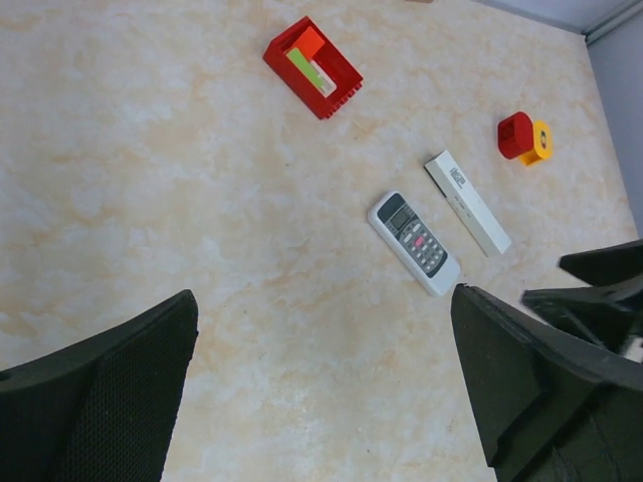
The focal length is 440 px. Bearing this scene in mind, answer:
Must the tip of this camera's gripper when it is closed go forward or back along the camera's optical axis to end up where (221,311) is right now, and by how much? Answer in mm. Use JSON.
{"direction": "forward", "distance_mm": 261}

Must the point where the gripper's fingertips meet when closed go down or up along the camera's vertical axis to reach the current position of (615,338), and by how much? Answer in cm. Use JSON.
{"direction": "down", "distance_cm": 4.4}

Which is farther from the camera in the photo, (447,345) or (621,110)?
(621,110)

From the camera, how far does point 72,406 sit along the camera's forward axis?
0.075 meters

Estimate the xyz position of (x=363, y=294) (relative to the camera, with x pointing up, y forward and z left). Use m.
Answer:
(-0.059, 0.479, -0.046)

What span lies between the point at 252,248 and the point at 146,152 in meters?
0.136

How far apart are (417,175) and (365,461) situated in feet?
1.109

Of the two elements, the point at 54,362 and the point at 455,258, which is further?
the point at 455,258

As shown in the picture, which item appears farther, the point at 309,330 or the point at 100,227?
the point at 309,330

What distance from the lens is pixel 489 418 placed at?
0.121 meters

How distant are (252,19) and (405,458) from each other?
1.694 feet

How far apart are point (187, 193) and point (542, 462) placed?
1.265 ft

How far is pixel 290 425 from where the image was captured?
0.413m

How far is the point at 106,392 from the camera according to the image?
0.086m

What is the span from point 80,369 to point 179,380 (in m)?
0.050

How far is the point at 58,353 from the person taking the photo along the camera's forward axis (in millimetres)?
91

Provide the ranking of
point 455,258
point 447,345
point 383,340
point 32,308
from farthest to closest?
point 455,258 → point 447,345 → point 383,340 → point 32,308

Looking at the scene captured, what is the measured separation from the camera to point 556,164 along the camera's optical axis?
687 mm

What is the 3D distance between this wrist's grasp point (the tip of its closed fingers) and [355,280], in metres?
0.332

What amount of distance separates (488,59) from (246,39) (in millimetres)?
396

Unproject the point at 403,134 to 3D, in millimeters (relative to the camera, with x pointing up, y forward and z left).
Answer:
(138, 559, -106)

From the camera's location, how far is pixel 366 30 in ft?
1.881

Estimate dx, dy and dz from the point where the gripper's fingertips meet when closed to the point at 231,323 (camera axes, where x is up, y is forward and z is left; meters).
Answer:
(-0.059, 0.262, 0.088)

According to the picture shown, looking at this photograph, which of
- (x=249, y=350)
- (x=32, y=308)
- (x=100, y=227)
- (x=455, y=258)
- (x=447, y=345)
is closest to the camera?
(x=32, y=308)

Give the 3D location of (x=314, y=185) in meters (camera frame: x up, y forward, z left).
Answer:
(0.062, 0.484, 0.007)

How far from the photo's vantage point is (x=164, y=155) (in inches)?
16.55

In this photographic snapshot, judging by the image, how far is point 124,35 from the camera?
0.430m
